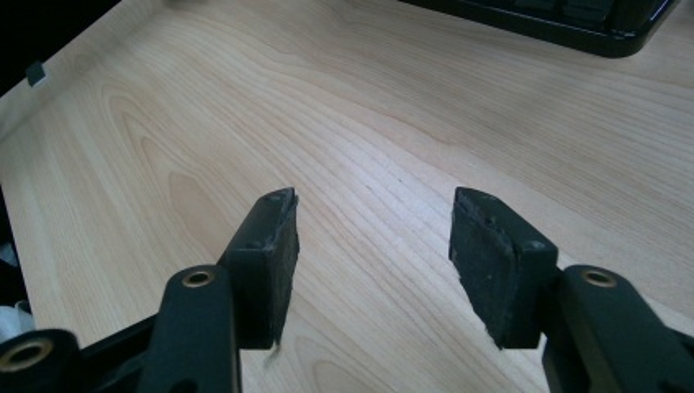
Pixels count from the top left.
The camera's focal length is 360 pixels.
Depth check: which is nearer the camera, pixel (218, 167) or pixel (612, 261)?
pixel (612, 261)
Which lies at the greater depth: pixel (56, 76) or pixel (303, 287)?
pixel (56, 76)
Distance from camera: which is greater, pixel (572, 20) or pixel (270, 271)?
pixel (572, 20)
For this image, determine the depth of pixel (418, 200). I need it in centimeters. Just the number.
18.7
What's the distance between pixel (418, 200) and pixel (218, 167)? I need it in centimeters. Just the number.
14.0
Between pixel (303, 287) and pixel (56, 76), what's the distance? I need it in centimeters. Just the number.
41.3
